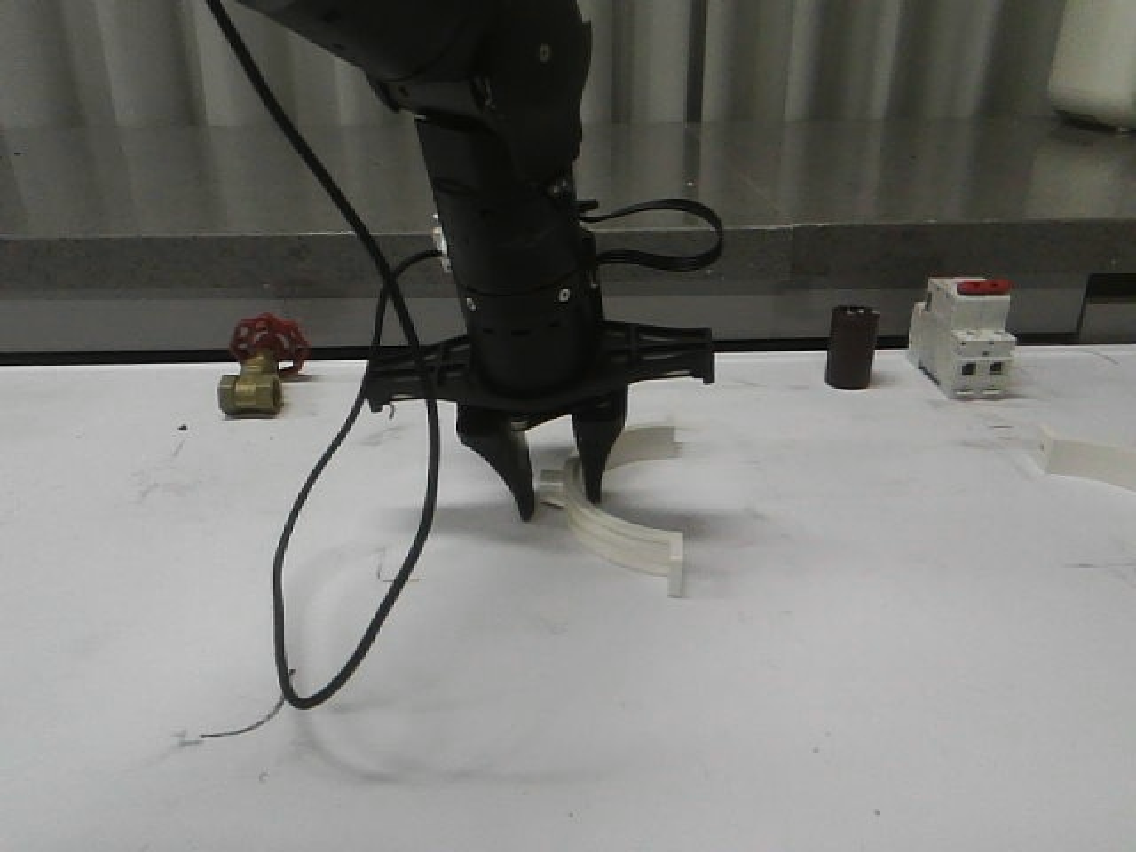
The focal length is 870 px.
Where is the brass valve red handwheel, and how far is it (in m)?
(272, 347), 0.599 m
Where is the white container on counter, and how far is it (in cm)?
(1092, 77), 101.5 cm
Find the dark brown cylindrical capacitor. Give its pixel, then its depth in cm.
(854, 329), 57.4 cm
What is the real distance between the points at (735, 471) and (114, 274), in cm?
46.0
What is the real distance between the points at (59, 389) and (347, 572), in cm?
34.1
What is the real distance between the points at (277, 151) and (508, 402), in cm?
102.1
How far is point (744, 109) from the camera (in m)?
1.258
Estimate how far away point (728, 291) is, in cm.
64.7
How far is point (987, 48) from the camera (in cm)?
118.7
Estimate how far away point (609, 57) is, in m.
1.209
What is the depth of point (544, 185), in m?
0.328
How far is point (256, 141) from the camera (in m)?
1.223
